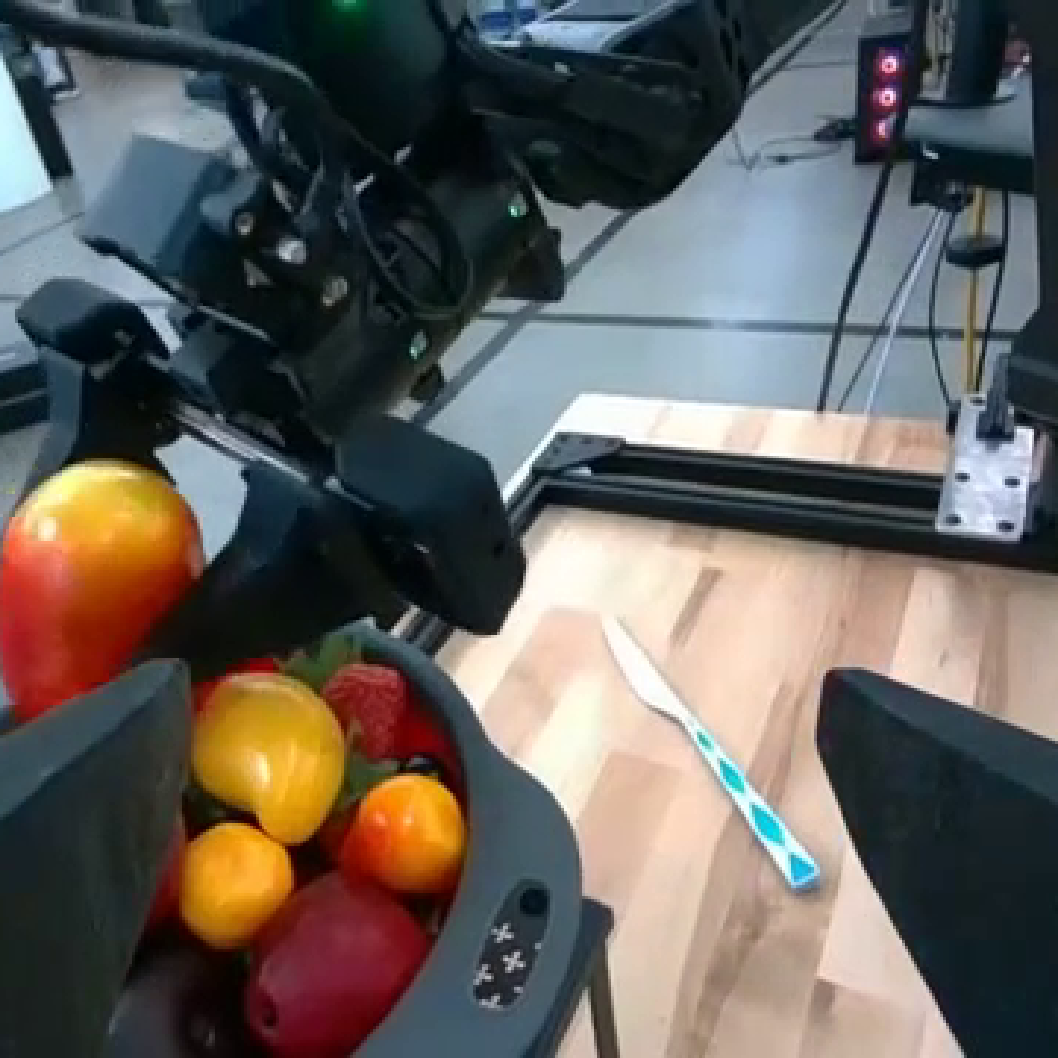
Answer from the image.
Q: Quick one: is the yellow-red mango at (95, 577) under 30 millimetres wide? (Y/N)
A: N
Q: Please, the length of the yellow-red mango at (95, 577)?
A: 69 millimetres
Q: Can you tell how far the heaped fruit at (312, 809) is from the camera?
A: 257 millimetres
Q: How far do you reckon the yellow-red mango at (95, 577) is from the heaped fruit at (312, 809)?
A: 84 millimetres
